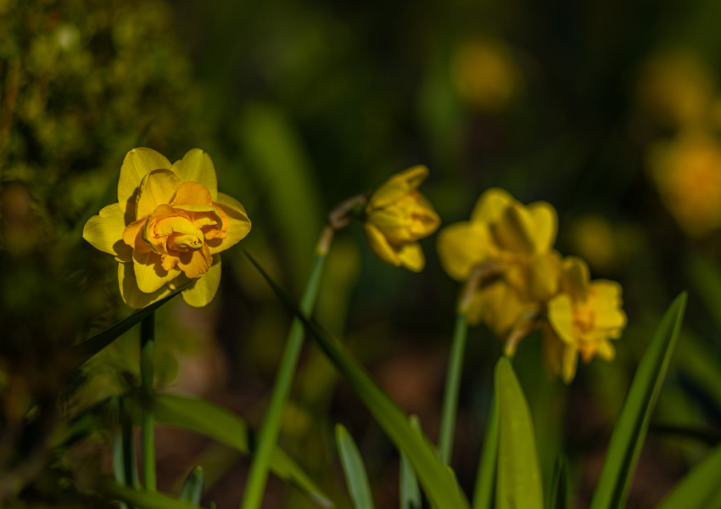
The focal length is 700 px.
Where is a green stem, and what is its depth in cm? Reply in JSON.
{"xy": [147, 399], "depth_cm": 28.0}
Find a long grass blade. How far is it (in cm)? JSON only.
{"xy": [117, 330], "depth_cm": 26.1}
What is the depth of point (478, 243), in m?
0.360
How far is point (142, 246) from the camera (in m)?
0.259
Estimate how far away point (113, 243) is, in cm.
26.3
